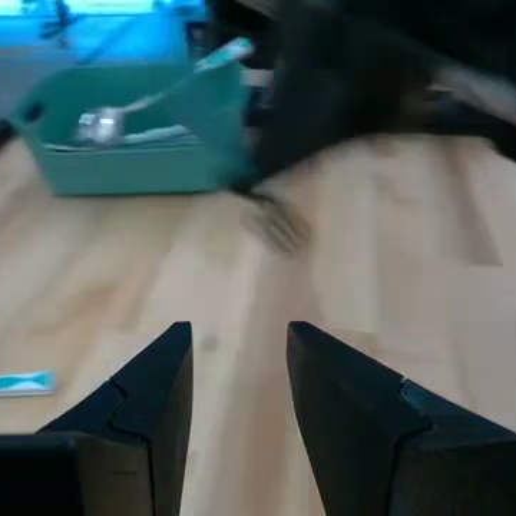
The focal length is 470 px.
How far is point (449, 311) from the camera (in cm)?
29.6
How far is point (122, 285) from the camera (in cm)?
33.5
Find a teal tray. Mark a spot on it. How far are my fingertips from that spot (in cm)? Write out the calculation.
Where the fingertips would meet: at (241, 343), depth ≈ 11.0 cm
Teal tray: at (182, 169), depth ≈ 39.7 cm
Ahead = object depth − fingertip depth = 39.7 − 11.0 = 28.7 cm
Right of the fingertips ≈ -2.3 cm
Down from the fingertips ≈ -9.8 cm
Total distance = √(ahead² + right² + down²) = √(28.7² + (-2.3)² + (-9.8)²) = 30.4 cm
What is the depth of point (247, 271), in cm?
33.8
